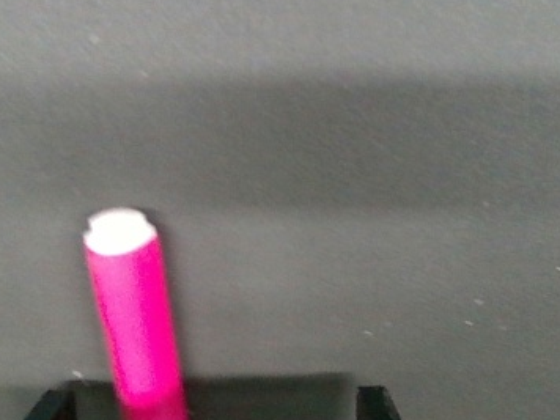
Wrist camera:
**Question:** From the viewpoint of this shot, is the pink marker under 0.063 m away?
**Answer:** No.

